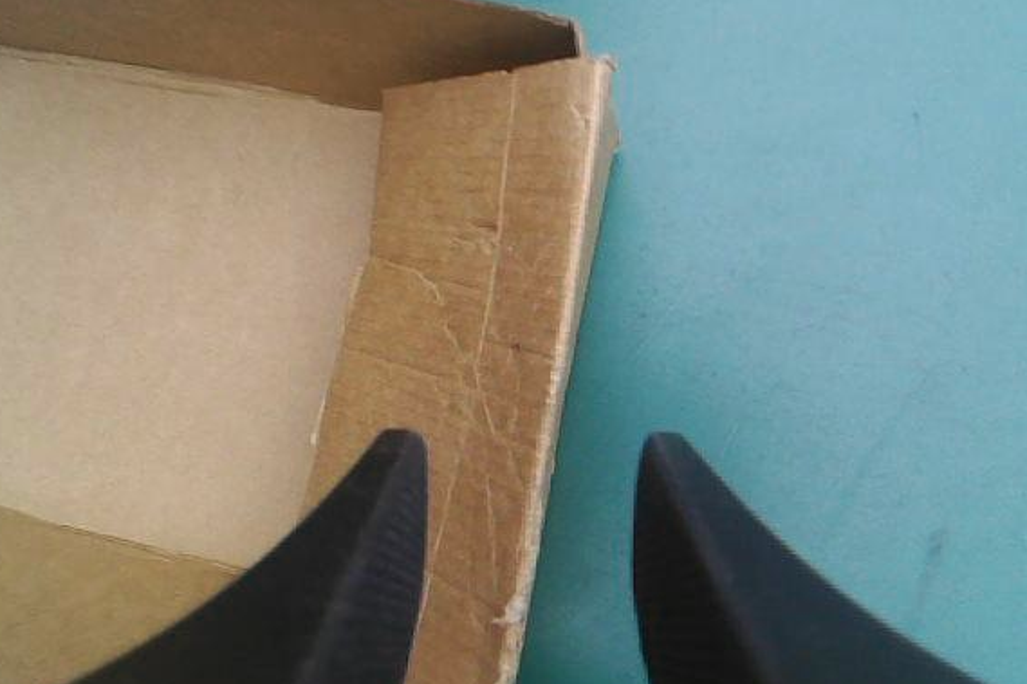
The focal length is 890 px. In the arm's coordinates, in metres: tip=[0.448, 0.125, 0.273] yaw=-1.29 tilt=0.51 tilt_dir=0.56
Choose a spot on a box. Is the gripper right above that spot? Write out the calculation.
Box: pixel (271, 212)
Spot straight below the gripper: (602, 422)
Error right in the picture ≈ -0.120 m
Error up in the picture ≈ 0.073 m
Picture right, in the arm's axes = (cos(yaw), sin(yaw)) = (cos(-1.29), sin(-1.29)) = (0.277, -0.961)
Picture up, in the arm's axes = (-sin(yaw), cos(yaw)) = (0.961, 0.277)
Move = error right · picture right + error up · picture up = -0.120 · (0.277, -0.961) + 0.073 · (0.961, 0.277) = (0.037, 0.136) m
New position = tip + move = (0.448, 0.125) + (0.037, 0.136) = (0.485, 0.261) m
Distance to move = √(0.037² + 0.136²) = 0.141 m
Lined up (within 0.02 m)? 0.141 ≥ 0.02, so no
